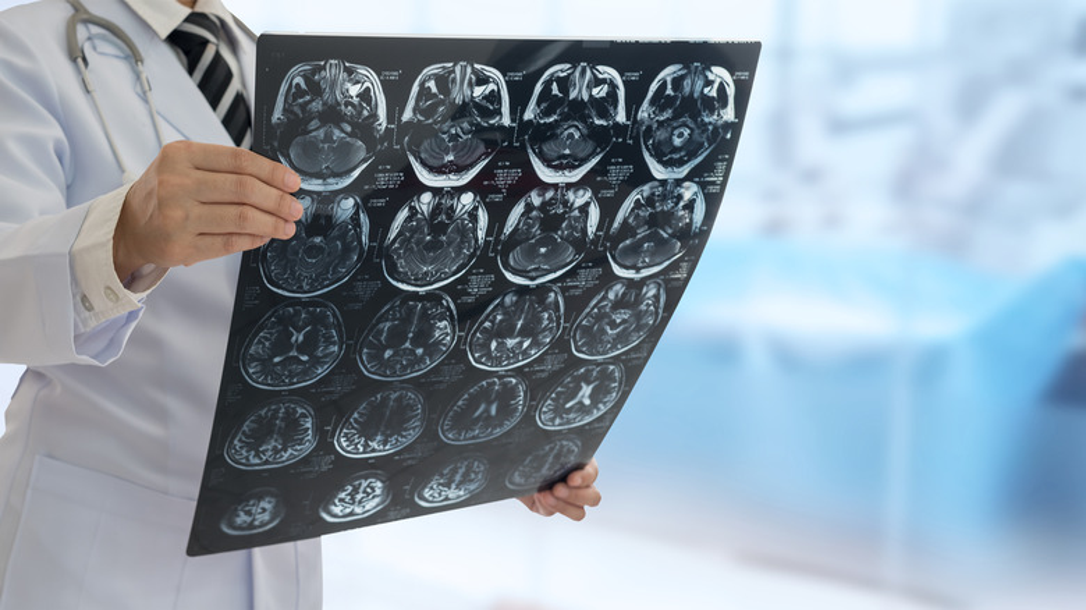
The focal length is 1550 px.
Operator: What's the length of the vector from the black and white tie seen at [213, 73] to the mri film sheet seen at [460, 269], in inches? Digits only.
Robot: 14.7
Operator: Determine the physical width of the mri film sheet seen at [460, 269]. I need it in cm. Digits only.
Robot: 36.8
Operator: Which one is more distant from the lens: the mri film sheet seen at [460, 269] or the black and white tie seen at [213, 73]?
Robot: black and white tie
